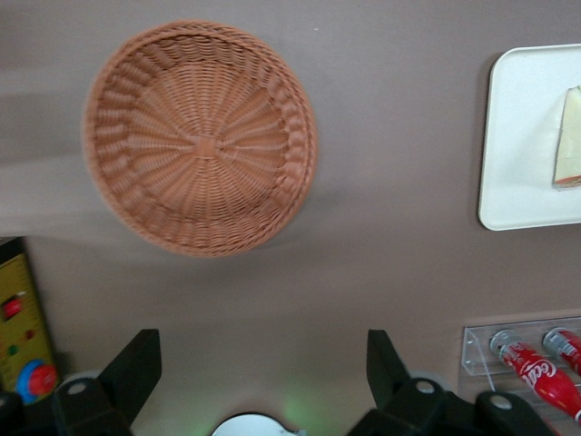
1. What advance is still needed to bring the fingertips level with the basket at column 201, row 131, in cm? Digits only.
34.5
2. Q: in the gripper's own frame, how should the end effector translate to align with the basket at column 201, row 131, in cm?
11.2 to the left, 12.3 up
